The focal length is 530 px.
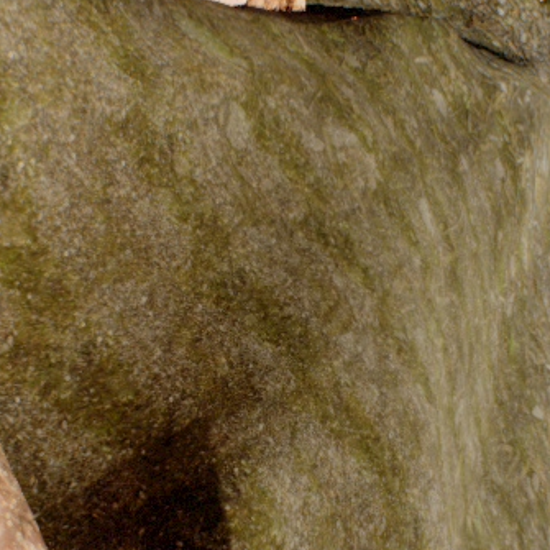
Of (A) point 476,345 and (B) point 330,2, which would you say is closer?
(A) point 476,345

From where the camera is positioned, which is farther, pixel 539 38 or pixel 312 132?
pixel 539 38

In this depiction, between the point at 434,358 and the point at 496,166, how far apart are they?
1402 cm

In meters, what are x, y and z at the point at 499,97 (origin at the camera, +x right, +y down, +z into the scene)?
(10.65, -8.11, 26.57)

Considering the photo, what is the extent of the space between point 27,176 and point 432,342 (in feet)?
33.4

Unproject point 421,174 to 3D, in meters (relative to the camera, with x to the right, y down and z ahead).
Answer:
(4.78, -3.12, 17.96)

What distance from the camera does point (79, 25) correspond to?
35.4 ft

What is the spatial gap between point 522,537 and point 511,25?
4551 cm

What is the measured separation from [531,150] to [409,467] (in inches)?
904

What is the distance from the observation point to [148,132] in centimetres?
1089

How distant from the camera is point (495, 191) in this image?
2367 cm

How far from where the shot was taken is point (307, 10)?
72.8 feet

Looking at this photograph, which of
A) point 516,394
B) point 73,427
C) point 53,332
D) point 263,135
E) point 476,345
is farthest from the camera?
point 516,394

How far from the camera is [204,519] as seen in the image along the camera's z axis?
6.87 meters

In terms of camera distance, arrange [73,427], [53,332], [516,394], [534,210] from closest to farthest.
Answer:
[73,427] → [53,332] → [516,394] → [534,210]

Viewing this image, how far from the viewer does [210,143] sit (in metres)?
11.9

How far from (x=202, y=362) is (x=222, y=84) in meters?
6.80

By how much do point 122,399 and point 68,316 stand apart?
1618mm

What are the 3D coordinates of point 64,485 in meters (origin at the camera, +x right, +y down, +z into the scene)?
(-2.92, 2.93, 6.90)

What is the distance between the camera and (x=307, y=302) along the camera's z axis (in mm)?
11089

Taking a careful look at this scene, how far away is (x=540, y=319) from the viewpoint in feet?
88.9

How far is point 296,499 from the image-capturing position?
26.1ft

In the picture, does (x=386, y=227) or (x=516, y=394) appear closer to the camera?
(x=386, y=227)
